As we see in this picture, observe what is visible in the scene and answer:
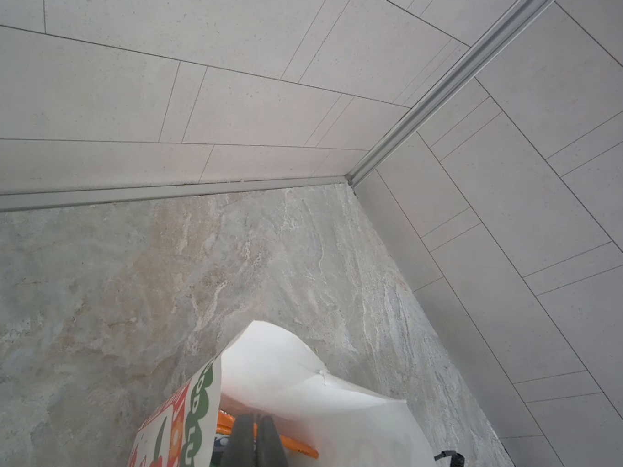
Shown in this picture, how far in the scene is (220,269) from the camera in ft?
1.52

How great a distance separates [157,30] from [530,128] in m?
0.65

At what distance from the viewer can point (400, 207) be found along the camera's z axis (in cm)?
82.9

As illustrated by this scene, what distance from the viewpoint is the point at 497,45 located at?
664 millimetres

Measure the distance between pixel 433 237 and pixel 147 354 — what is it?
66.8cm

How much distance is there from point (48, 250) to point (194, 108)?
0.26 m

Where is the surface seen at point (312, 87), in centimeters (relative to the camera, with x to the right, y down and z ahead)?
(-0.5, -21.9, 52.3)

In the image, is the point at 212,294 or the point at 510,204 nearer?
the point at 212,294

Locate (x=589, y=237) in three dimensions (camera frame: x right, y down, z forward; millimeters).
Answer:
(461, 11, 635)

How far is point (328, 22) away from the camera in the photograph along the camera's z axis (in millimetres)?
435

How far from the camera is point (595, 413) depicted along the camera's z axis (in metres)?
0.65

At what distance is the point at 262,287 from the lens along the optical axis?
496 millimetres

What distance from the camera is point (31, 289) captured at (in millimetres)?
291

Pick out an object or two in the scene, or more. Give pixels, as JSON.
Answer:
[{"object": "orange packet", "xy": [300, 446]}]

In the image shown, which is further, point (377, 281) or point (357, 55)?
point (377, 281)

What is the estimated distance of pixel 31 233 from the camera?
1.042 ft

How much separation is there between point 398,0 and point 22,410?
2.124 ft

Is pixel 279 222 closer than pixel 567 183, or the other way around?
pixel 279 222
